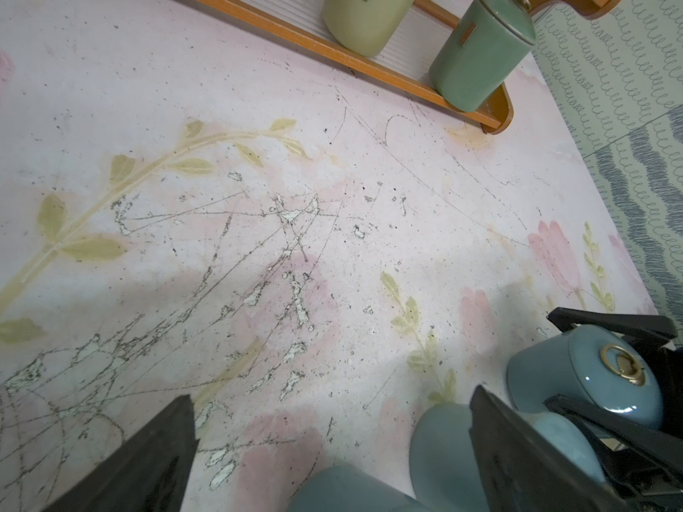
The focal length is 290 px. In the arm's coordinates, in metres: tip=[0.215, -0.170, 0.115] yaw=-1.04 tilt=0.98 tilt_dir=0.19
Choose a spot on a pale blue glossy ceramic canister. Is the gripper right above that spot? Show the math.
Pale blue glossy ceramic canister: pixel (584, 365)
Where the gripper would land: (261, 401)
Offset right in the picture ≈ 0.222 m
Offset up in the picture ≈ 0.020 m
Picture right, in the arm's axes = (cos(yaw), sin(yaw)) = (cos(-1.04), sin(-1.04)) = (0.506, -0.862)
Picture up, in the arm's axes = (-sin(yaw), cos(yaw)) = (0.862, 0.506)
Move = offset right × picture right + offset up × picture up = 0.222 × (0.506, -0.862) + 0.020 × (0.862, 0.506) = (0.130, -0.181) m
Goal = tip + move = (0.215, -0.170) + (0.130, -0.181) = (0.345, -0.351) m
Length of the move = √(0.130² + (-0.181)²) = 0.223 m
Lined up (within 0.02 m)? 0.223 ≥ 0.02, so no
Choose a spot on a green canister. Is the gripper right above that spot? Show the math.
Green canister: pixel (492, 38)
Where the gripper would land: (261, 401)
Offset right in the picture ≈ 0.175 m
Offset up in the picture ≈ 0.306 m
Picture right, in the arm's axes = (cos(yaw), sin(yaw)) = (cos(-1.04), sin(-1.04)) = (0.506, -0.862)
Picture up, in the arm's axes = (-sin(yaw), cos(yaw)) = (0.862, 0.506)
Move = offset right × picture right + offset up × picture up = 0.175 × (0.506, -0.862) + 0.306 × (0.862, 0.506) = (0.352, 0.004) m
Goal = tip + move = (0.215, -0.170) + (0.352, 0.004) = (0.567, -0.166) m
Length of the move = √(0.352² + 0.004²) = 0.352 m
Lined up (within 0.02 m)? 0.352 ≥ 0.02, so no
